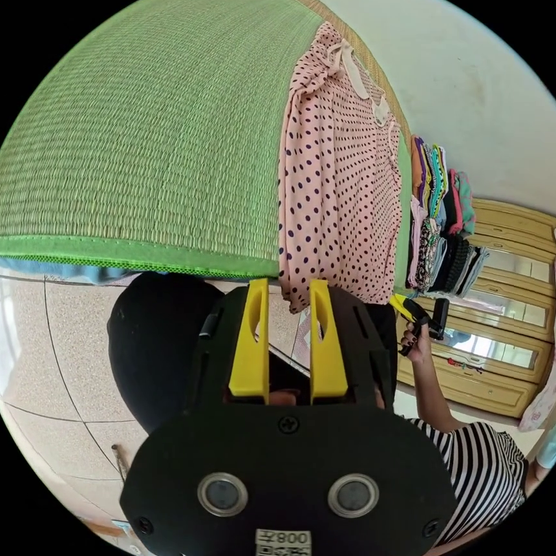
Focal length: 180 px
Which has the larger depth value, the spot at pixel [315, 141] or the spot at pixel [240, 207]? The spot at pixel [315, 141]
Depth order question: does the spot at pixel [205, 183] come after the spot at pixel [251, 202] going away from the camera? Yes or no? No
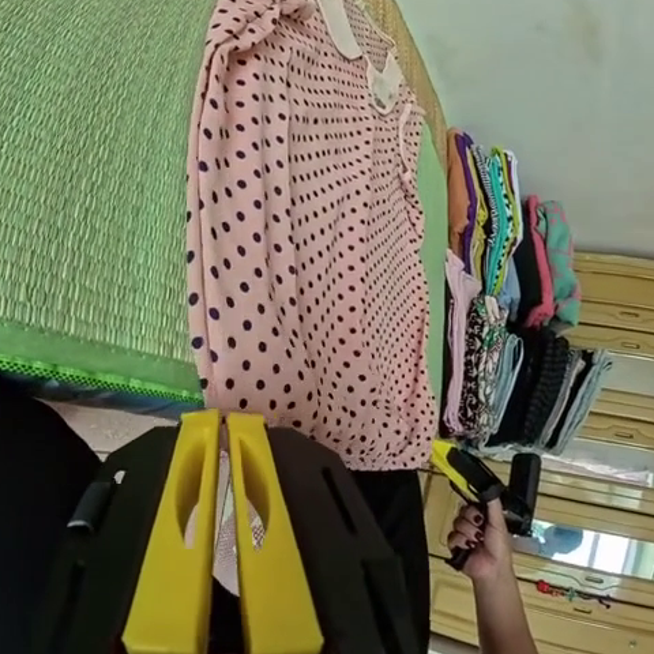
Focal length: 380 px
Which has the larger depth value, the spot at pixel [502, 391] or the spot at pixel [395, 491]? The spot at pixel [502, 391]
Depth order question: does the spot at pixel [237, 143] come after the spot at pixel [435, 158] going away from the camera? Yes or no? No
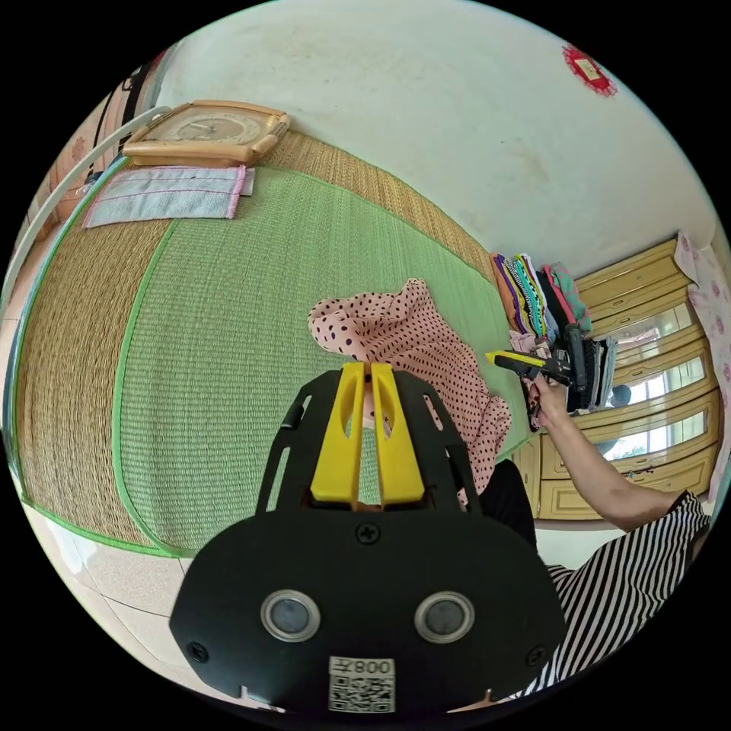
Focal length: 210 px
Which has the larger depth value, the spot at pixel [352, 251] or the spot at pixel [237, 479]? The spot at pixel [352, 251]
Depth order question: does the spot at pixel [525, 512] come after the spot at pixel [397, 489] going away from the camera? Yes or no? Yes
